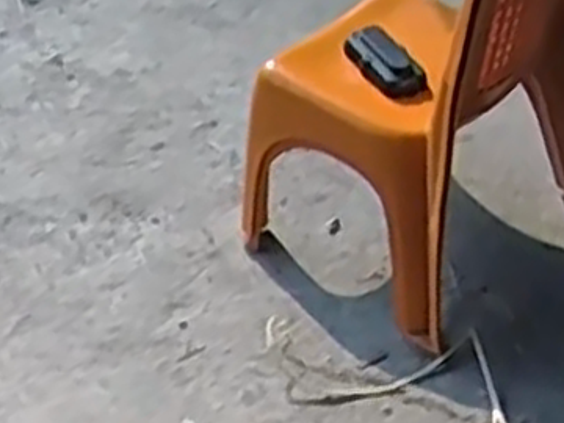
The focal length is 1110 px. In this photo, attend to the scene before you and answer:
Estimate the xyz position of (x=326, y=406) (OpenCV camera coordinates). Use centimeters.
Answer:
(4.6, 19.9, 113.0)

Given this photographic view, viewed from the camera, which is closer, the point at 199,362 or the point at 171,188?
the point at 199,362

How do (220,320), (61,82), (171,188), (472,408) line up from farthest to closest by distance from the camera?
(61,82) → (171,188) → (220,320) → (472,408)

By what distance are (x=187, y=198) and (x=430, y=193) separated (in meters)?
0.406

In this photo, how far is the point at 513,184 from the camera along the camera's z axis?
4.891 feet

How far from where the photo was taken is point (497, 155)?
1507 millimetres

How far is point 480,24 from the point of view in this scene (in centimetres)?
107.9

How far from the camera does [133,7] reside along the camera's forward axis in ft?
6.217

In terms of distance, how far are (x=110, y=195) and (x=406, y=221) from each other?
0.445 metres

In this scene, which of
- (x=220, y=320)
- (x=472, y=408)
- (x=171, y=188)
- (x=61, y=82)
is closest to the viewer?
(x=472, y=408)

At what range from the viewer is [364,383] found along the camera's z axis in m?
1.154

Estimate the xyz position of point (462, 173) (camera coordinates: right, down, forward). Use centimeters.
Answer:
(24.7, -5.3, 151.0)

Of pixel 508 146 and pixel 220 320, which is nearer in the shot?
pixel 220 320

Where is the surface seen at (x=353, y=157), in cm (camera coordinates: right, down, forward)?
(7.5, -5.7, 117.2)

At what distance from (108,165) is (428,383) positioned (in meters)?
0.568

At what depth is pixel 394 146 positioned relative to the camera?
3.774 ft

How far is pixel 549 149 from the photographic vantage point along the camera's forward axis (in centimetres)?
143.4

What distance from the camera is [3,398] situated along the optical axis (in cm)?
113.7

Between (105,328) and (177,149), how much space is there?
0.380 meters

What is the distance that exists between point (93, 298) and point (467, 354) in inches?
16.73

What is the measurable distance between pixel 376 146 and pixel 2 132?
622 mm

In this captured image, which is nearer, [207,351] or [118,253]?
[207,351]

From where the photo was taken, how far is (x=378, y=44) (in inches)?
50.26
